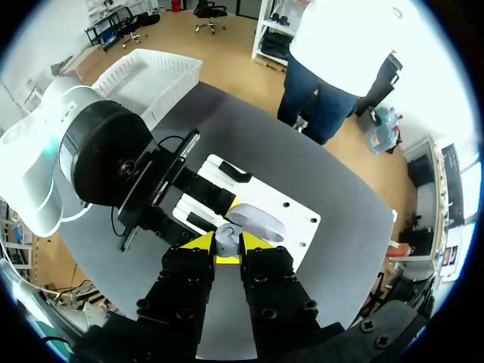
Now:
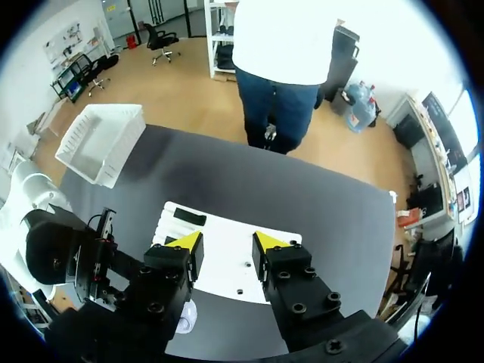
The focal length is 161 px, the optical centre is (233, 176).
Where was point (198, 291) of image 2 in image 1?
[218, 248]
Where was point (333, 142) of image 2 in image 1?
[350, 154]
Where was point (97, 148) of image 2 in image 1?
[141, 91]
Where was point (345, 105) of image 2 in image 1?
[370, 124]
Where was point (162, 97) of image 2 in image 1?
hidden
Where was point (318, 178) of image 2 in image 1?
[341, 174]
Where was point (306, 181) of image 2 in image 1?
[332, 173]
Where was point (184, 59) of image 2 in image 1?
[227, 34]
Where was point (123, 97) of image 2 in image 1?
hidden
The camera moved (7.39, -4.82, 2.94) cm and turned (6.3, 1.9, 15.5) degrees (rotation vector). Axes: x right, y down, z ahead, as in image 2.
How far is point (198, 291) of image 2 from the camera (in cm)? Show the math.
Match in image 1: (218, 248)
Lens distortion: too large to triangulate
Estimated depth ≈ 25.5 cm
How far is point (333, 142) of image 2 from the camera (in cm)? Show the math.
Match in image 1: (350, 154)
Lens distortion: too large to triangulate
Estimated depth ≈ 135.0 cm
